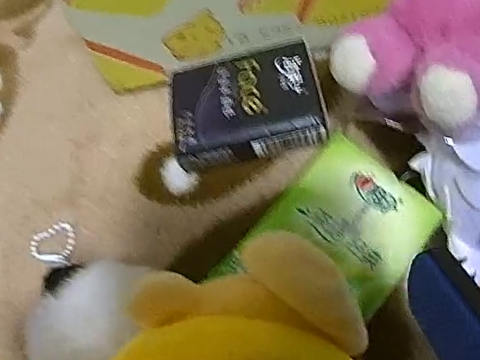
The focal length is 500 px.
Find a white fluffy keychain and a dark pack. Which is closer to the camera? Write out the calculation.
White fluffy keychain: at (67, 329), depth ≈ 15.3 cm
Dark pack: at (248, 108), depth ≈ 20.5 cm
Depths: 15.3 < 20.5
Closer: white fluffy keychain
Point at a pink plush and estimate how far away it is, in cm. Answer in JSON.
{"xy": [457, 35], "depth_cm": 15.0}
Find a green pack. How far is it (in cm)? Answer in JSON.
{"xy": [337, 228], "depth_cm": 16.1}
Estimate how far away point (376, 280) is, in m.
0.153
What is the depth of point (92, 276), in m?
0.165
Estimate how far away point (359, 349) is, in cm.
11.5
